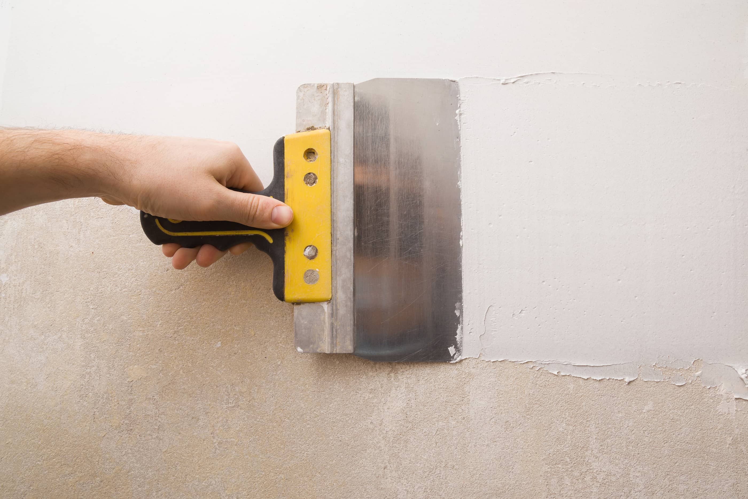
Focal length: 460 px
[request] What's the overall length of the yellow plastic strip located at (309, 217)? Use millimeters.
[reply] 149 mm
[request] Please give distance of the yellow plastic strip located at (309, 217) from the black rubber handle located at (229, 228). Use millimeters.
[reply] 70 mm
[request] narrower than 100 mm, the wide taping knife located at (363, 220)? (Y/N)
[reply] N
